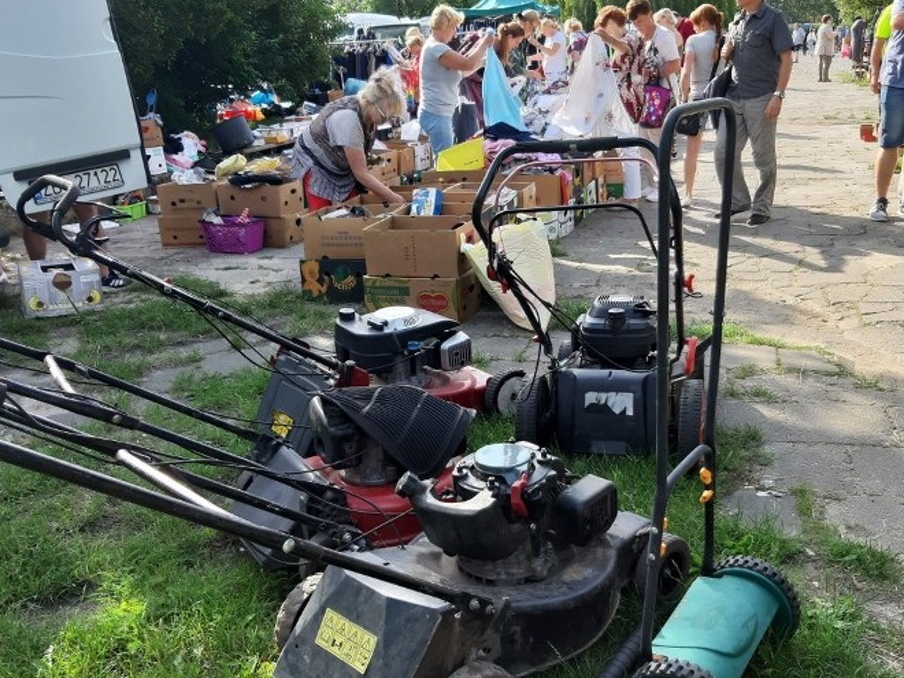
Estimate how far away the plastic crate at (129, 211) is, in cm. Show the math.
Edges: (115, 209), (146, 203)
Real span ≈ 32.6 cm
Apparent span = √((146 − 115)² + (209 − 203)²) = 32 px
Focal length ≈ 970 px
Depth = focal length × real span / apparent span = 970 × 32.6 / 32 = 988.2 cm
